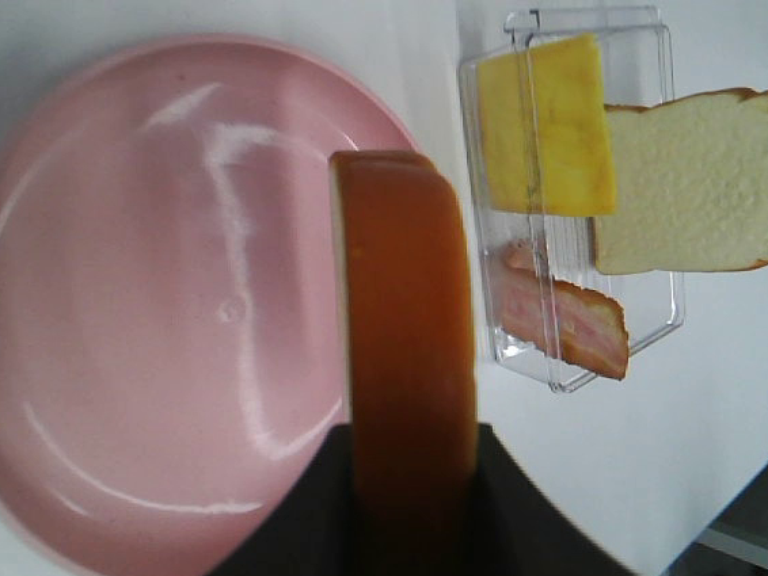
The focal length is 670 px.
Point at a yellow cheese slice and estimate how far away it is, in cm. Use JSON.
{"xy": [563, 68], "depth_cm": 30.3}
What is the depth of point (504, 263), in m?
0.372
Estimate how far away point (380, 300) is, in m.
0.091
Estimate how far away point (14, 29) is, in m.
0.225
